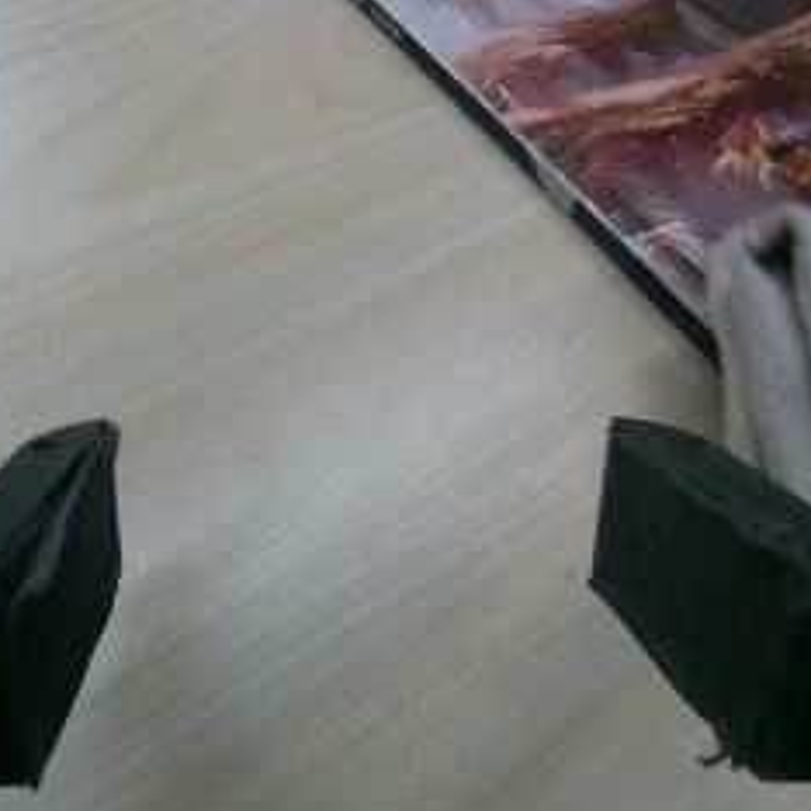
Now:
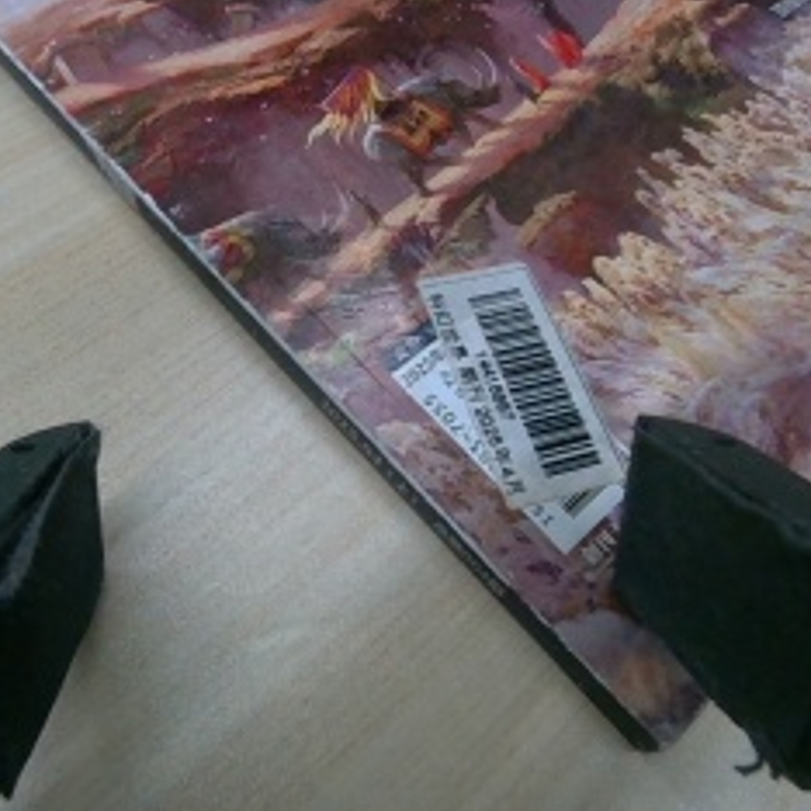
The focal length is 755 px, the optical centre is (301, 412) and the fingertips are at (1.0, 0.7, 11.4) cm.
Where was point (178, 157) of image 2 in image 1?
[610, 173]
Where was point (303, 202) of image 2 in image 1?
[719, 219]
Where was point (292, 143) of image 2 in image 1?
[703, 171]
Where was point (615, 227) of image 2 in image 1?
out of view
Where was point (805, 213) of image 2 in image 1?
out of view
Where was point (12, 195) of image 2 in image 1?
[462, 192]
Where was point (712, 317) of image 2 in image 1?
out of view
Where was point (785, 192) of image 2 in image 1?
out of view
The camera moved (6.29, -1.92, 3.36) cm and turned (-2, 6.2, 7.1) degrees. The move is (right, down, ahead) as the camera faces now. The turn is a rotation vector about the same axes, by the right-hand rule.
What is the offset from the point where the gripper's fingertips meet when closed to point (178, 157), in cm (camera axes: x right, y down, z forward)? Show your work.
Same point in image 1: (610, 173)
Lens distortion: small
With the camera's turn undone = (610, 173) rotated by (2, -6.2, -7.1) degrees = (489, 122)
Shift in x = 489 - 178 = 311 px
Pixels from centre = 489 - 301 = 188 px
Depth = (focal length * move right - pixels from centre * move ahead) / shift = (755 * 6.29 - 188 * 3.36) / 311 = (4748.95 - 631.68) / 311 = 4117.27 / 311 = 13.2 cm
Right of the camera = (x - centre x) * depth / focal length = (178 - 301) * 13.2 / 755 = -2.2 cm
Down from the camera = (y - centre y) * depth / focal length = (157 - 412) * 13.2 / 755 = -4.5 cm
Offset = (right, down, depth) - fingertips = (-2.2, -4.5, 13.2) - (1.0, 0.7, 11.4) = (-3.2, -5.2, 1.8) cm
Between the fingers? no
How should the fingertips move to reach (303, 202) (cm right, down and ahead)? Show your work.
Same point in image 1: (719, 219)
Lens distortion: small
With the camera's turn undone = (719, 219) rotated by (2, -6.2, -7.1) degrees = (595, 158)
Shift in x = 595 - 303 = 292 px
Pixels from centre = 595 - 301 = 294 px
Depth = (focal length * move right - pixels from centre * move ahead) / shift = (755 * 6.29 - 294 * 3.36) / 292 = (4748.95 - 987.84) / 292 = 3761.11 / 292 = 12.9 cm
Right of the camera = (x - centre x) * depth / focal length = (303 - 301) * 12.9 / 755 = 0.0 cm
Down from the camera = (y - centre y) * depth / focal length = (202 - 412) * 12.9 / 755 = -3.6 cm
Offset = (right, down, depth) - fingertips = (0.0, -3.6, 12.9) - (1.0, 0.7, 11.4) = (-1.0, -4.3, 1.5) cm
Between the fingers? no
